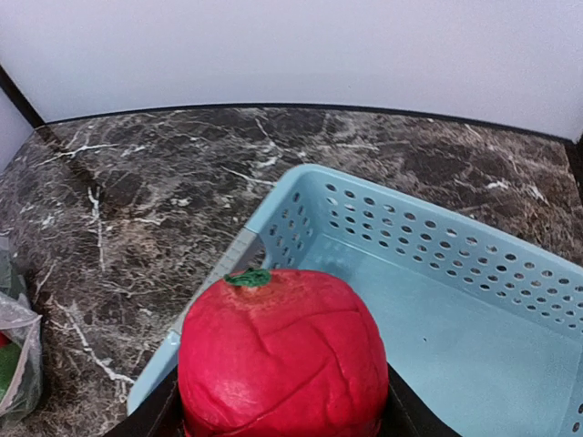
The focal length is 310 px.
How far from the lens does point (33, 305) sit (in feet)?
1.017

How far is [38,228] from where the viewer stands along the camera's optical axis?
1.282ft

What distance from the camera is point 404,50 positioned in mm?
312

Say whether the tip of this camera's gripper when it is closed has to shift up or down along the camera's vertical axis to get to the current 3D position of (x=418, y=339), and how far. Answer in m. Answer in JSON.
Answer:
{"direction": "down", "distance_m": 0.040}

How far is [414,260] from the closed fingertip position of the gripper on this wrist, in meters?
0.171

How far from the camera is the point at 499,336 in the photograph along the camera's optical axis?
194mm

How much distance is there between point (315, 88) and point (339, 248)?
24.3 cm

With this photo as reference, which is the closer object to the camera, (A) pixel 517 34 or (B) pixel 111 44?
(A) pixel 517 34

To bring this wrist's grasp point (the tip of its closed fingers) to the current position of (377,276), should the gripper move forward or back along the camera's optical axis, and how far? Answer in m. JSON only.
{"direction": "forward", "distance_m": 0.153}

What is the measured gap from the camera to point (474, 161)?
0.292 meters

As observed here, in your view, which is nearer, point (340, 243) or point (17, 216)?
point (340, 243)

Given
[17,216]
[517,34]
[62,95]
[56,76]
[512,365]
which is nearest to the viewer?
[512,365]

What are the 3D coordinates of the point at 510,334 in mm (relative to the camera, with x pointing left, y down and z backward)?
(-181, 92, -192)

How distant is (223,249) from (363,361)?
24.3 cm

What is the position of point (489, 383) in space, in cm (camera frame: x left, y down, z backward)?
(-15.6, 12.4, -17.7)

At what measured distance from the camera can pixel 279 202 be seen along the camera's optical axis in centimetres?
20.6

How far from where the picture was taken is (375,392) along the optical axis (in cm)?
6.6

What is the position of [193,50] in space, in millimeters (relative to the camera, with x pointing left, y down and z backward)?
(130, -245, -396)

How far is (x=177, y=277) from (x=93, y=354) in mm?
126

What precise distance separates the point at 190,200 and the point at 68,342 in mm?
219

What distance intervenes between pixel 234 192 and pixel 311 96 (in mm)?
187

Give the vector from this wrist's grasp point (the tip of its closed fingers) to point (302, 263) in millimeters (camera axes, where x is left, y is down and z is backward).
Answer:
(-17, -14, -172)

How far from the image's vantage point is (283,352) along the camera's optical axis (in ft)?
0.206

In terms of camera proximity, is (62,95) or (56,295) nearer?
(56,295)

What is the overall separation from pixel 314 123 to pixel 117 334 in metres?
0.327

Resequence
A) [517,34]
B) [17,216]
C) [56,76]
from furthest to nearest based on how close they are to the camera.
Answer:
[56,76]
[17,216]
[517,34]

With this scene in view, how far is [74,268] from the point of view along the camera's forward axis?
0.328 meters
